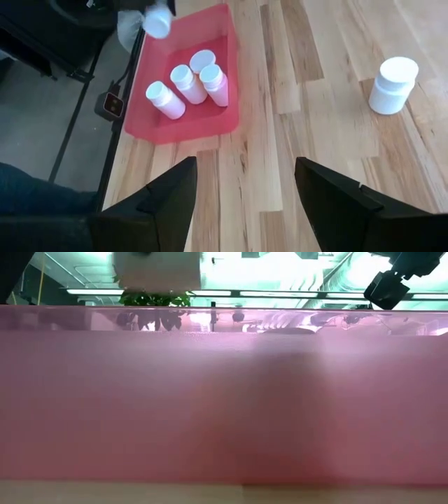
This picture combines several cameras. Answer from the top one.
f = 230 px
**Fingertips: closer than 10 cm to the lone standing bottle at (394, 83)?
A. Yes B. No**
B

